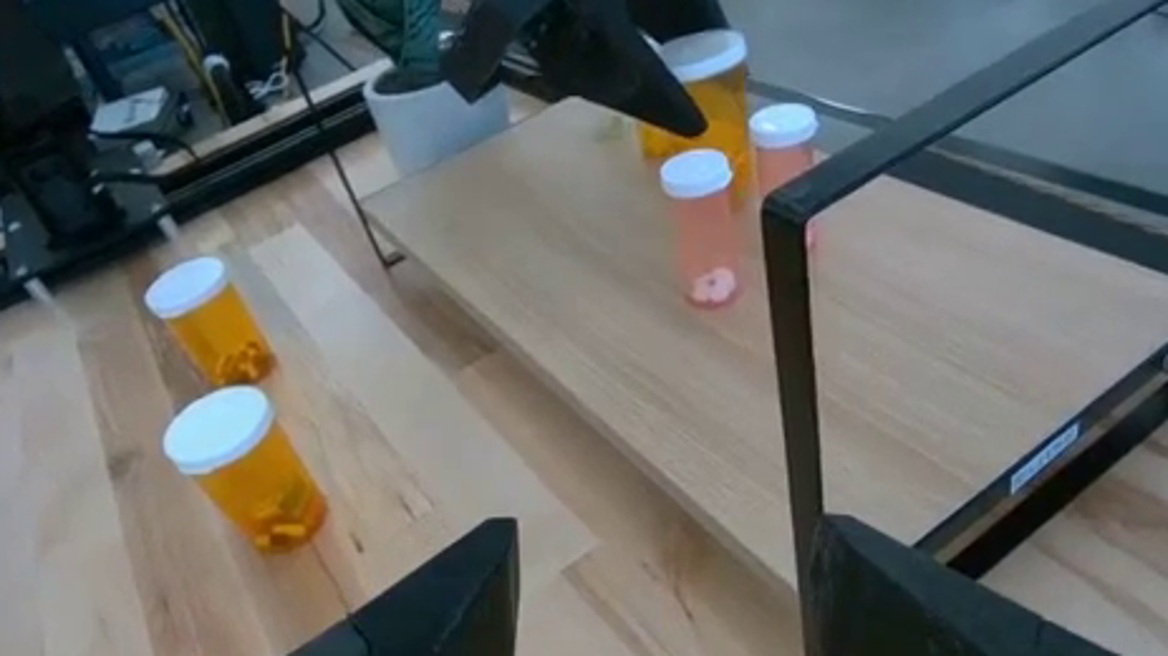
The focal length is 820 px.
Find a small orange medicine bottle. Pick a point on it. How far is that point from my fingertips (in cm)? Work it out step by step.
Where the fingertips would meet: at (673, 551), depth ≈ 10.9 cm
Small orange medicine bottle: at (225, 445), depth ≈ 32.8 cm
Ahead = object depth - fingertip depth = 32.8 - 10.9 = 21.9 cm
Right of the fingertips ≈ -15.9 cm
Down from the fingertips ≈ -0.5 cm
Distance = sqrt(ahead^2 + right^2 + down^2) = sqrt(21.9^2 + (-15.9)^2 + (-0.5)^2) = 27.1 cm
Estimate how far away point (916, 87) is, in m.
2.396
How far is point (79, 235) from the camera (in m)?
0.640
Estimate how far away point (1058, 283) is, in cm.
31.5
